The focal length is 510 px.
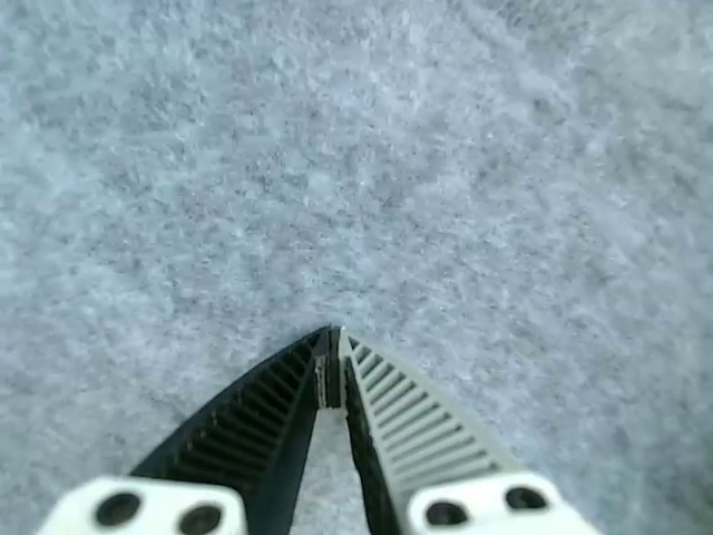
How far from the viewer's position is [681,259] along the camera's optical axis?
111 millimetres

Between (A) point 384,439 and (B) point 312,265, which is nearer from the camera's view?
(A) point 384,439

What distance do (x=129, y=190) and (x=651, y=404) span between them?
0.13 m

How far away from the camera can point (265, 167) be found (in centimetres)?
10.2

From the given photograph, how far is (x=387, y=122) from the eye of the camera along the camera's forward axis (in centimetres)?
10.1

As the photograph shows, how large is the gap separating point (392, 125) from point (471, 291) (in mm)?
40

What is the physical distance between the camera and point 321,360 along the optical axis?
0.358ft

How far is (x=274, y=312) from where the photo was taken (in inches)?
4.35

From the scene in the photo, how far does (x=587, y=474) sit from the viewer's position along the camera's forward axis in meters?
0.12

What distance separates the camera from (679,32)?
0.10 metres

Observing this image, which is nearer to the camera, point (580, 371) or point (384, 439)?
point (384, 439)

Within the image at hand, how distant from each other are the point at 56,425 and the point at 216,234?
58 mm

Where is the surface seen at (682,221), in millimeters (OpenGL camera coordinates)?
(72, 9, -109)

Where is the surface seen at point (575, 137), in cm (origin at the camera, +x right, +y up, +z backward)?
(4.7, 2.5, -10.4)

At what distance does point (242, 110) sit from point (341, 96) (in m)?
0.02

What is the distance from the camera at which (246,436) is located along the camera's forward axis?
89 mm

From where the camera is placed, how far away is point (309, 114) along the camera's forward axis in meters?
0.10

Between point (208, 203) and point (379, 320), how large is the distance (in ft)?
0.14

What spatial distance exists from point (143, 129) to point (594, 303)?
10.2cm

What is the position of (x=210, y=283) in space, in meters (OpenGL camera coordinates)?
(-0.029, -0.005, -0.108)
